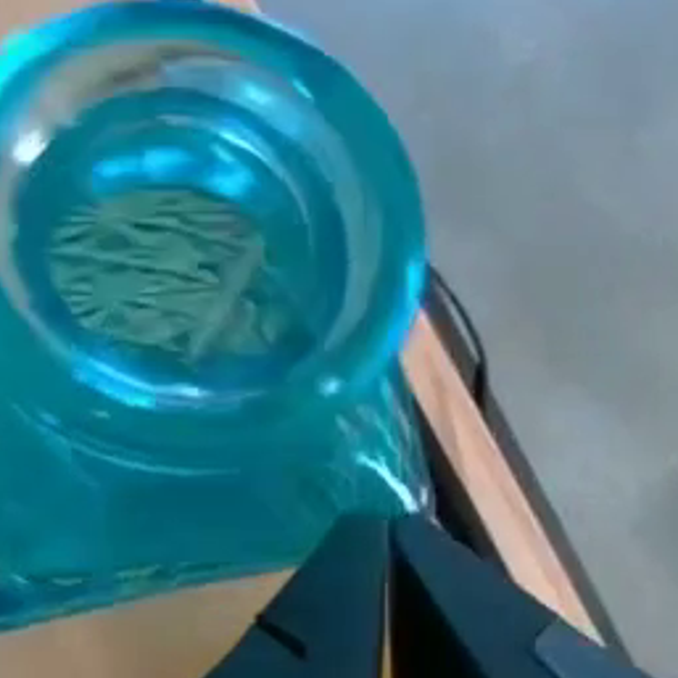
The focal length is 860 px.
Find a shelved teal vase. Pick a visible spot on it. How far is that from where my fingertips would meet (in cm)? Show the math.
Where the fingertips would meet: pixel (384, 550), depth ≈ 10.9 cm
Shelved teal vase: pixel (151, 209), depth ≈ 11.8 cm
Ahead = object depth - fingertip depth = 11.8 - 10.9 = 0.9 cm
Right of the fingertips ≈ -3.1 cm
Down from the fingertips ≈ -4.5 cm
Straight-line distance = sqrt(ahead^2 + right^2 + down^2) = sqrt(0.9^2 + (-3.1)^2 + (-4.5)^2) = 5.5 cm
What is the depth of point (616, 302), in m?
1.285
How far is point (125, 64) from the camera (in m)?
0.112
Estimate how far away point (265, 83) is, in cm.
11.6
